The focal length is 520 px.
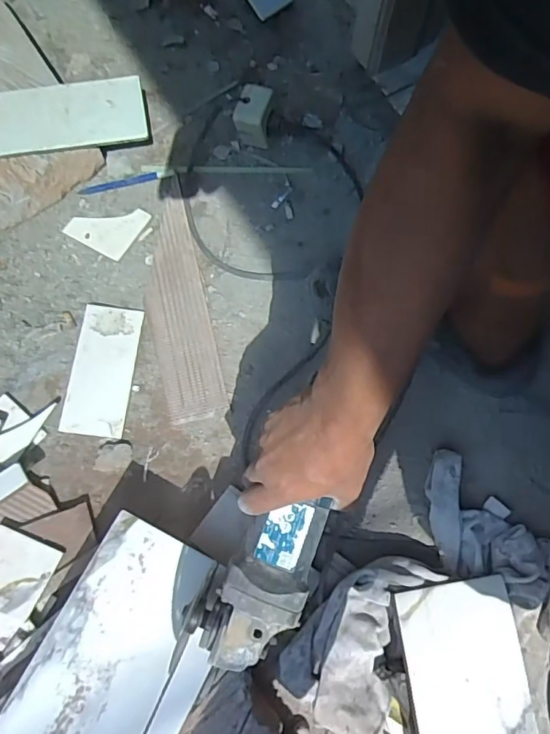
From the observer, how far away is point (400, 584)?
52.7 cm

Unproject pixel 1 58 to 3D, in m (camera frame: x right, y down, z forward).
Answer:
(-0.363, -0.409, 0.695)

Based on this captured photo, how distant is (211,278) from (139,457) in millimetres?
250

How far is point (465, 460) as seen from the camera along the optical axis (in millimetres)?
611

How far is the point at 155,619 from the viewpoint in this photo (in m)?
0.502

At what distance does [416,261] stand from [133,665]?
44.0 cm

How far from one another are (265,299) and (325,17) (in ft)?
1.359

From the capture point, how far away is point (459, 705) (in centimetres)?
50.2

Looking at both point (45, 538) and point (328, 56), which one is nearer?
point (45, 538)

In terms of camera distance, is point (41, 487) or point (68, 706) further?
point (41, 487)

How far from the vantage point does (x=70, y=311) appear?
2.245 feet

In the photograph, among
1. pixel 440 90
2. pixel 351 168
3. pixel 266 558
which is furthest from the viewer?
pixel 351 168

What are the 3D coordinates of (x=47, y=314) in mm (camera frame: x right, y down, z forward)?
(-296, -68, 682)

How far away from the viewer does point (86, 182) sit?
737 millimetres

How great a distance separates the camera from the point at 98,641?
0.492 meters

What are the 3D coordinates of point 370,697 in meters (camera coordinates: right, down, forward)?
(0.094, 0.327, 0.519)

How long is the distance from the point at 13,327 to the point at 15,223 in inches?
5.89

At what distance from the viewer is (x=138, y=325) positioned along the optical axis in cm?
67.8

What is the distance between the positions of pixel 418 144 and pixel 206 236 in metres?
0.469

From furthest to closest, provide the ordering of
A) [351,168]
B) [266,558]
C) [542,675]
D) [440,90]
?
[351,168]
[542,675]
[266,558]
[440,90]

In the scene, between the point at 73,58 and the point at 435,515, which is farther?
the point at 73,58

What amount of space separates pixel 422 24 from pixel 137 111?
370 mm

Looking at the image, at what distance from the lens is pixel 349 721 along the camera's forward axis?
1.672 ft
